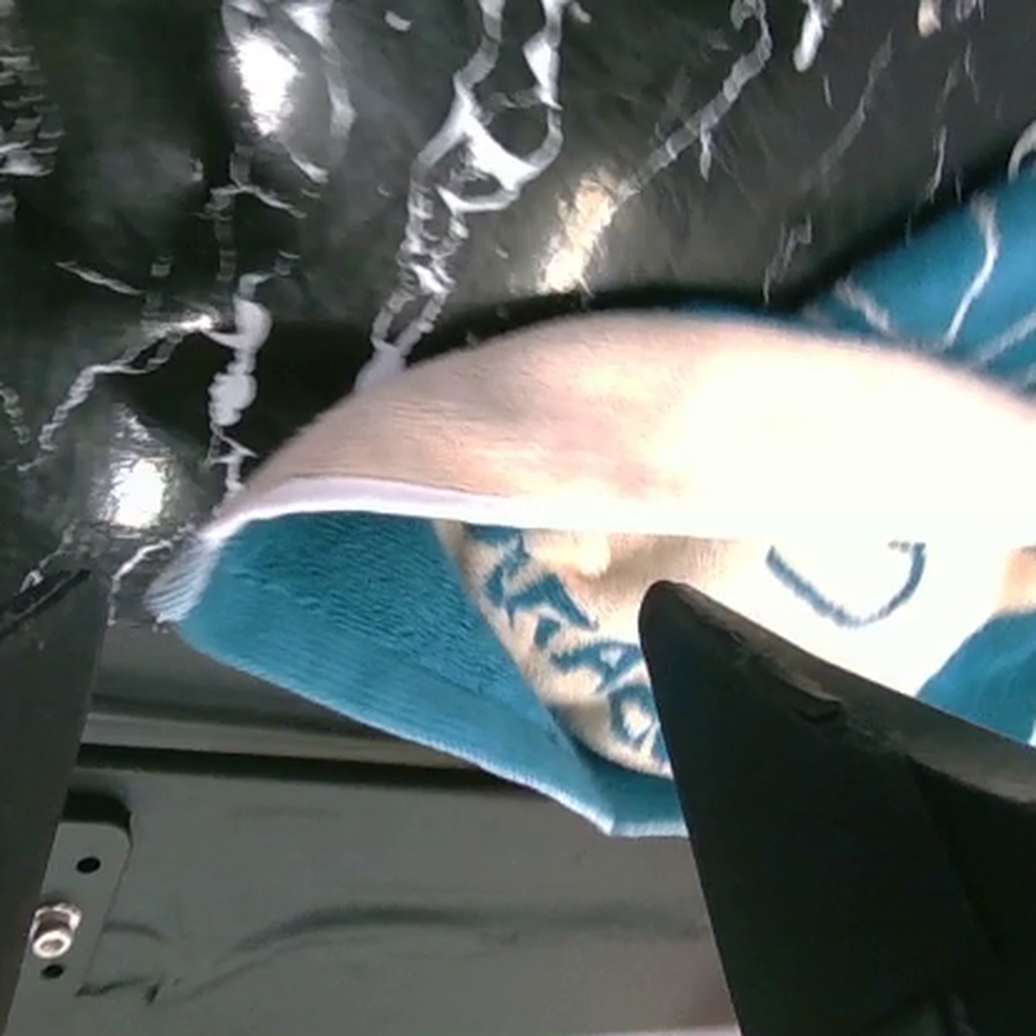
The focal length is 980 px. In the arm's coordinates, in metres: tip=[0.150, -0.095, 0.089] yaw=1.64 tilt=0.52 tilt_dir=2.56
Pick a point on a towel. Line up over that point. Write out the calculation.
Towel: pixel (922, 474)
Where the gripper would land: (306, 498)
Error right in the image ~ 0.171 m
Error up in the image ~ -0.026 m, after correcting for the viewing angle (in raw pixels, the point is above the landing spot)
Image right, in the arm's axes = (cos(yaw), sin(yaw)) = (cos(1.64), sin(1.64)) = (-0.069, 0.998)
Image up, in the arm's axes = (-sin(yaw), cos(yaw)) = (-0.998, -0.069)
Move = error right * image right + error up * image up = 0.171 * (-0.069, 0.998) + (-0.026) * (-0.998, -0.069) = (0.014, 0.172) m
New position = tip + move = (0.150, -0.095) + (0.014, 0.172) = (0.164, 0.077) m
Length of the move = sqrt(0.014**2 + 0.172**2) = 0.173 m
Lined up already (within 0.02 m)? 0.173 >= 0.02, so no
